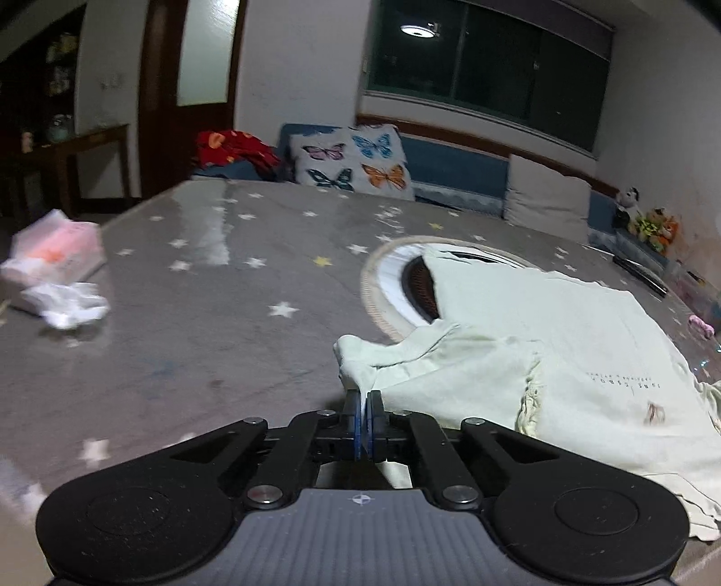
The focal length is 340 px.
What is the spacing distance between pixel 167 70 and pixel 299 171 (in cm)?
162.7

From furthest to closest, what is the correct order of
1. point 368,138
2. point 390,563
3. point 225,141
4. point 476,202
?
point 476,202
point 368,138
point 225,141
point 390,563

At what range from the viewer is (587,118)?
204.9cm

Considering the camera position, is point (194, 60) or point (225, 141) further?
point (194, 60)

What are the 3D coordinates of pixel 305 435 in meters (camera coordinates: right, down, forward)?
(-0.017, 0.034, 0.092)

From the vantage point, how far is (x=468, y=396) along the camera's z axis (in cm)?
17.4

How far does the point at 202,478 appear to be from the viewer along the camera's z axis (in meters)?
0.062

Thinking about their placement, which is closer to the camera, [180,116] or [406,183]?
[406,183]

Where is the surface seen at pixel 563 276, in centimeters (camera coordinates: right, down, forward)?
(30.3, -6.1, 44.2)

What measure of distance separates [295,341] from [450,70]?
274.6 cm

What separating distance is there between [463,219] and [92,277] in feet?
1.999

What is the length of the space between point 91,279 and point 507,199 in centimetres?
196.9

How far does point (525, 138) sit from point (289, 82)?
5.928 ft

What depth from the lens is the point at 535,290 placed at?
15.69 inches

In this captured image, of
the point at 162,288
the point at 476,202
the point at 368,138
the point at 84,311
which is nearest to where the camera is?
the point at 84,311

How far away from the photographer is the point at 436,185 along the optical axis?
1.822 meters

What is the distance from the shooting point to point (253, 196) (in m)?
0.567

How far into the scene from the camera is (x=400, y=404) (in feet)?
0.546

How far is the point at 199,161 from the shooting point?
48.85 inches

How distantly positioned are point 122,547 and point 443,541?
5.7 cm

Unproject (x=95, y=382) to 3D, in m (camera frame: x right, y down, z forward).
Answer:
(-0.204, 0.049, 0.191)

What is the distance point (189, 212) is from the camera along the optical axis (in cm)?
47.3

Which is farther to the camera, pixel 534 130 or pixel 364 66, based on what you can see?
pixel 534 130
